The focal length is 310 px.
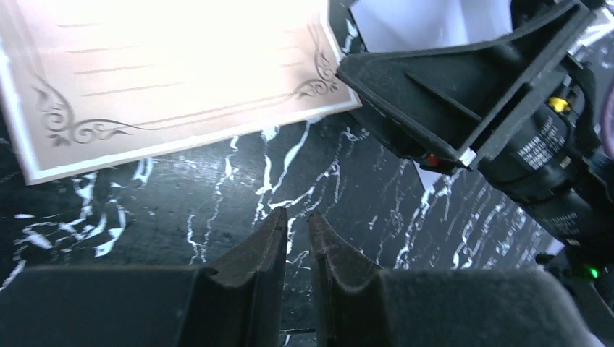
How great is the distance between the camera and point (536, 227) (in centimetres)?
59.2

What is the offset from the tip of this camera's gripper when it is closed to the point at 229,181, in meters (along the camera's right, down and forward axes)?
(-0.049, -0.014, 0.075)

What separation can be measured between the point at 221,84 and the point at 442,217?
325mm

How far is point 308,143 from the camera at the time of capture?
0.814ft

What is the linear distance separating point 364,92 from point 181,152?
11.9 cm

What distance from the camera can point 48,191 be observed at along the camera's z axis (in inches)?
6.67

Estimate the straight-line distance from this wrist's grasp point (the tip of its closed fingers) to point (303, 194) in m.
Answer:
0.115

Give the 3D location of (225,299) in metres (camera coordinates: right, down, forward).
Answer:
(-0.011, 0.018, 0.044)

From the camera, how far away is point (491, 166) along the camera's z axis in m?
0.201

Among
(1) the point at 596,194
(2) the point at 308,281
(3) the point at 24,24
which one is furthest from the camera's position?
(2) the point at 308,281

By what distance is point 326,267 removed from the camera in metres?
0.081

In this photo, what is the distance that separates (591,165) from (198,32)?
0.247 meters

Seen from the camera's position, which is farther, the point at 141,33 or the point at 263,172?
the point at 263,172

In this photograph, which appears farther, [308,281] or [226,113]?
[308,281]

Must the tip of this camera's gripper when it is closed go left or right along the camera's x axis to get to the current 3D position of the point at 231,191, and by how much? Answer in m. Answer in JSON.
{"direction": "left", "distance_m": 0.049}

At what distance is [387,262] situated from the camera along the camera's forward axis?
0.365m

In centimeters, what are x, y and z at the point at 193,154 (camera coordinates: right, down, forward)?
(-7.0, -1.4, 20.4)

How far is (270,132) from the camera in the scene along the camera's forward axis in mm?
227

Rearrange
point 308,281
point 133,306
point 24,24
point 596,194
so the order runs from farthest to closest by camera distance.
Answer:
point 308,281, point 596,194, point 24,24, point 133,306

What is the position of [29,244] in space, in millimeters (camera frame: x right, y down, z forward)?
(-153, 38, 174)

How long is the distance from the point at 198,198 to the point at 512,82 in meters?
0.200

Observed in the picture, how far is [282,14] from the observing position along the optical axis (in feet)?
0.659

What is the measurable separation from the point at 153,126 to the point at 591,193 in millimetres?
266

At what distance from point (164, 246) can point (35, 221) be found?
0.073 meters

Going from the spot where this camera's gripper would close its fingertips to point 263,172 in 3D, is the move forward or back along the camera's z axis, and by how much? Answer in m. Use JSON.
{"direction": "forward", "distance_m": 0.087}

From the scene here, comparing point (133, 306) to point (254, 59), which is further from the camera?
point (254, 59)

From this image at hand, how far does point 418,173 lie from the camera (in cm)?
33.7
